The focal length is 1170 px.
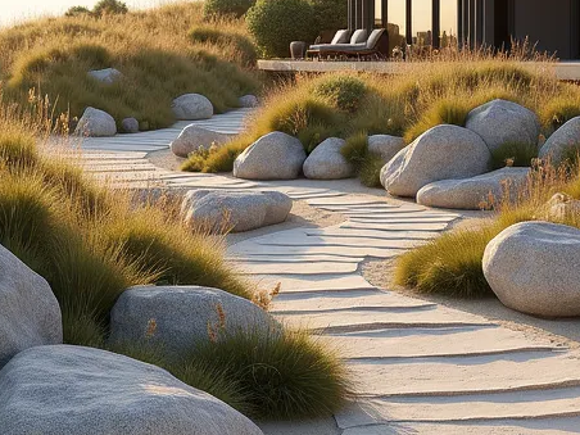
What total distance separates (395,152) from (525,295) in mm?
6346

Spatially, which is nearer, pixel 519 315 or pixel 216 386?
pixel 216 386

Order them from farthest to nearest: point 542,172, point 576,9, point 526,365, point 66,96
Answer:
point 576,9 → point 66,96 → point 542,172 → point 526,365

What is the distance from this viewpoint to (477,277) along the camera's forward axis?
7.85m

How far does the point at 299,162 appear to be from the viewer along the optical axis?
45.6ft

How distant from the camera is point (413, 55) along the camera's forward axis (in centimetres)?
2170

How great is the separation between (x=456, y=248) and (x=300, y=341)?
2.83 meters

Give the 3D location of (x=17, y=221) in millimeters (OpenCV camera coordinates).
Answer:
(-1527, 22, 6515)

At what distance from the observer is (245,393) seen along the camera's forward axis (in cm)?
524

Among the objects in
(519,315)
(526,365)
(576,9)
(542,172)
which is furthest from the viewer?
(576,9)

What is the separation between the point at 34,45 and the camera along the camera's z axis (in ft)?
85.4

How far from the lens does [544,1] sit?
24.4 meters

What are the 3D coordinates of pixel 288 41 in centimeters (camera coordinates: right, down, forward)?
(-5, -452, 2991)

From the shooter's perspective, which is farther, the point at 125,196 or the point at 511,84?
the point at 511,84

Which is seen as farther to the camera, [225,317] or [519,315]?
[519,315]

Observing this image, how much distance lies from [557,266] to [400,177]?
5.07 meters

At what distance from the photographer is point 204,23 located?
34525mm

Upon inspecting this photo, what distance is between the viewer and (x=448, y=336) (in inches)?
264

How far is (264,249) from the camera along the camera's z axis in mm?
9269

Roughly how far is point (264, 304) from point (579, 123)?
250 inches

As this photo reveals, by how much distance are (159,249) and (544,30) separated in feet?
62.5

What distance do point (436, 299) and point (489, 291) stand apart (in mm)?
365

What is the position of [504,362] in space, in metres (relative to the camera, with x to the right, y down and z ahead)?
(1.13, 0.76, 6.20)
